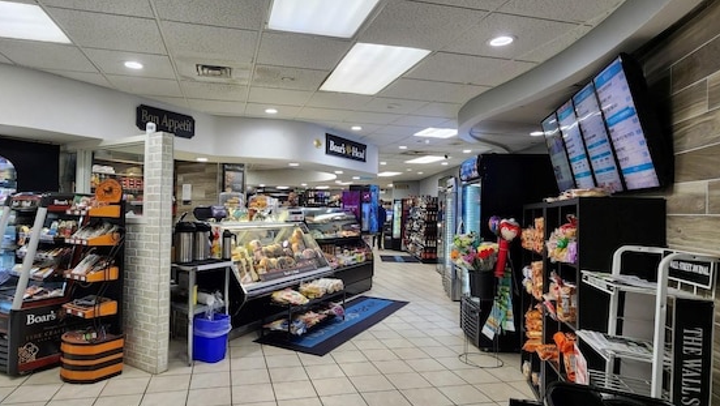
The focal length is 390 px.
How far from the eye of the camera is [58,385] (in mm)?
3432

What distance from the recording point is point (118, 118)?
16.6 feet

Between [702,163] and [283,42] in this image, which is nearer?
[702,163]

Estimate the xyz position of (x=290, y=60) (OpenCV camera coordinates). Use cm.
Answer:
(-72, -145, 403)

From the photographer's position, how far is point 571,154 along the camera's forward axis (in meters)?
3.72

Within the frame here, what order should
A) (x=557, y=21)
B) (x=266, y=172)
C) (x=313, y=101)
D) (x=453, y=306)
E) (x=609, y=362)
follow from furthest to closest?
(x=266, y=172)
(x=453, y=306)
(x=313, y=101)
(x=557, y=21)
(x=609, y=362)

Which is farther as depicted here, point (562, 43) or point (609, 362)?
point (562, 43)

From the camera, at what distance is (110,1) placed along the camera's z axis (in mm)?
2849

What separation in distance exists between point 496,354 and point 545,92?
9.80 feet

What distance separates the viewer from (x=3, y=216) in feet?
13.0

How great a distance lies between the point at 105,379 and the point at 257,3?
3.61 m

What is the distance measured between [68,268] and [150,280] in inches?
37.1

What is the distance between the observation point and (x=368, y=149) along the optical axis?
8972mm

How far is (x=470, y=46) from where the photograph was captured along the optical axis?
365cm

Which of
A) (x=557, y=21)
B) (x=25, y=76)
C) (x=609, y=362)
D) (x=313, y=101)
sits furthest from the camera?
(x=313, y=101)

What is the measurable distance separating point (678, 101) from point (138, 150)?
504 centimetres

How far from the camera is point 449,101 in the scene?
542 cm

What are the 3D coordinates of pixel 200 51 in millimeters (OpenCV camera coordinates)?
(-1543, -1456, 3773)

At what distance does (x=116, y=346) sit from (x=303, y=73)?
3.39 m

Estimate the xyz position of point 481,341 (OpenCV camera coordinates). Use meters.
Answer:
(1.48, 1.69, 4.82)

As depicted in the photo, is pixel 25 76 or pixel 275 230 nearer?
pixel 25 76

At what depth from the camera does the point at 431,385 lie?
3781mm

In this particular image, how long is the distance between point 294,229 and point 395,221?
1137cm
